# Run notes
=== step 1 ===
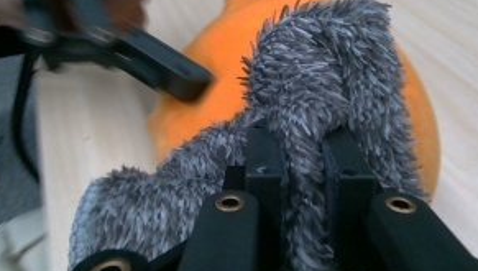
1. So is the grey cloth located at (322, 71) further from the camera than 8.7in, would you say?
No
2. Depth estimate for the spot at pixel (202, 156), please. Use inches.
3.9in
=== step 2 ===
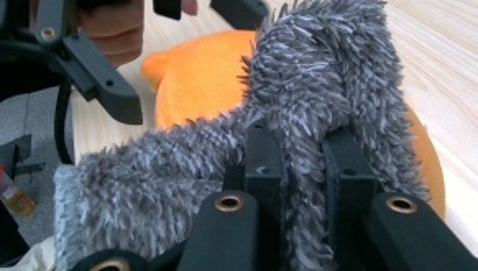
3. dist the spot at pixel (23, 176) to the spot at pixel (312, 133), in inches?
57.2in
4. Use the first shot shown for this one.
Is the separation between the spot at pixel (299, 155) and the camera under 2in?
No
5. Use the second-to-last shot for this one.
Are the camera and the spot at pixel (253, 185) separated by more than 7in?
No
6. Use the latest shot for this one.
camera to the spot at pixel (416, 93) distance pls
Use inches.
9.9in
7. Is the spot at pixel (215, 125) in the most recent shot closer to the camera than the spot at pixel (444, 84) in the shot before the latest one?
Yes
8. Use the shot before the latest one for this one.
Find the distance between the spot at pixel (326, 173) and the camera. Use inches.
3.3in
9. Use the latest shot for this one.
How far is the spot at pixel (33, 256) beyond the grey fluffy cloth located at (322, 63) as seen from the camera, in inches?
10.2in
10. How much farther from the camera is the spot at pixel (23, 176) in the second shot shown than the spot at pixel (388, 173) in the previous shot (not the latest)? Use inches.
47.7in
